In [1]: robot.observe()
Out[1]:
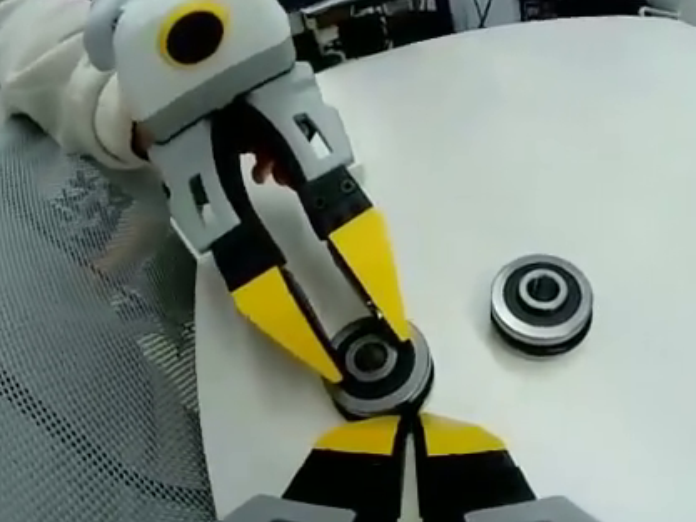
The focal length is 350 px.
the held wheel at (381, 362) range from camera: 122 mm
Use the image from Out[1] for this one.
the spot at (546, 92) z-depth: 267 mm
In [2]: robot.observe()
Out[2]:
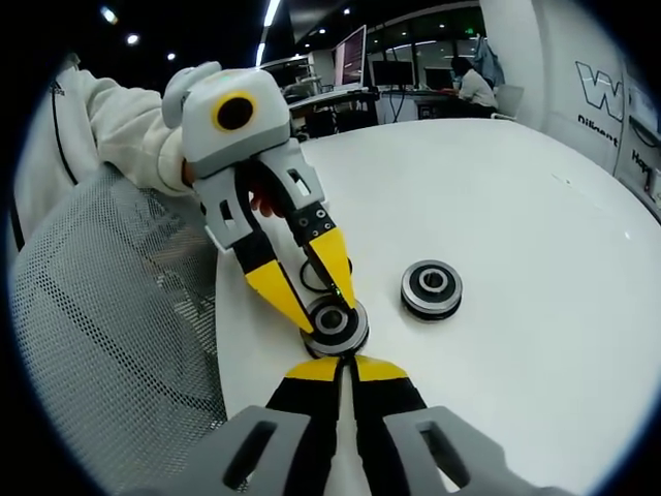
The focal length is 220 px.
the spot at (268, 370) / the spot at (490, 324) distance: 150 mm
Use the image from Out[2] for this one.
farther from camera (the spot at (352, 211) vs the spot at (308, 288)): The spot at (352, 211)
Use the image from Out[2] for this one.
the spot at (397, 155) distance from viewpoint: 343 mm
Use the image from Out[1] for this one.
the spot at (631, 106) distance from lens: 218 mm
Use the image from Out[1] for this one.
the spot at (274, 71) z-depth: 139 mm
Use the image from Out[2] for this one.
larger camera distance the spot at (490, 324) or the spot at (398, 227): The spot at (398, 227)
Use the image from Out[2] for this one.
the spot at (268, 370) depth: 123 mm
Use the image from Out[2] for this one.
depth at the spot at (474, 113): 1343 mm
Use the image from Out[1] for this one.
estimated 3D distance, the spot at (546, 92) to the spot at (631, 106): 85 mm
